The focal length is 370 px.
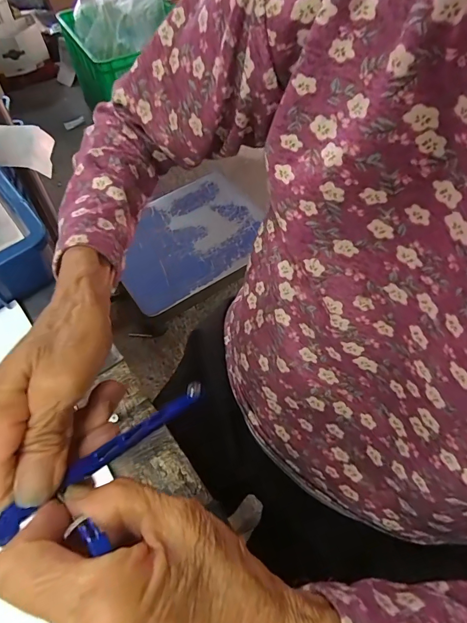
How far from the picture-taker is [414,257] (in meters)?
0.190

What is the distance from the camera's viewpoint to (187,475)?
0.956 ft

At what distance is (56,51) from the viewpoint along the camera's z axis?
7.231ft

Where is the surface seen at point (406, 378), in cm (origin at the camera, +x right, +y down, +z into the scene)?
(9.9, 3.8, 23.0)

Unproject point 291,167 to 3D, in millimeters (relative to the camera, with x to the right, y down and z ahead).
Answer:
(31, -79, 202)

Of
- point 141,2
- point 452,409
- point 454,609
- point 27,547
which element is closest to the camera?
point 27,547

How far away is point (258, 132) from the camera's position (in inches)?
9.34

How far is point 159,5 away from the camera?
1.591 meters

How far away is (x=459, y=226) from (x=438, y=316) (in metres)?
0.048

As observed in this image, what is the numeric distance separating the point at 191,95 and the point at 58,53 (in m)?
2.713

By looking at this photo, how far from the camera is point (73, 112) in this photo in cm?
203.5

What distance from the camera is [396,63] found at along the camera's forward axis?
0.478 ft

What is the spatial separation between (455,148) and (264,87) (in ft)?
0.332

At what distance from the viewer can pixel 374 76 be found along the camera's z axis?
0.159 metres

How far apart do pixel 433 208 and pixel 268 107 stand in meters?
0.107

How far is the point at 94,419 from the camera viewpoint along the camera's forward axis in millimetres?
190

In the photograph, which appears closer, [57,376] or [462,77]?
[462,77]

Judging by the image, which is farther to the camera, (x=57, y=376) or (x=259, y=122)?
(x=259, y=122)

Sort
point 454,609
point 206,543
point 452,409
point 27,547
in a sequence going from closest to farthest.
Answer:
1. point 27,547
2. point 206,543
3. point 454,609
4. point 452,409

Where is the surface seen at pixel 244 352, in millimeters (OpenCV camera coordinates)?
(8, 33, 312)

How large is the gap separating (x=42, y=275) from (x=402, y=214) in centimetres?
33.8

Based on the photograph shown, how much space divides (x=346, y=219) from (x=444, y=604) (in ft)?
0.587

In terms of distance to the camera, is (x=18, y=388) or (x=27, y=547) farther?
(x=18, y=388)
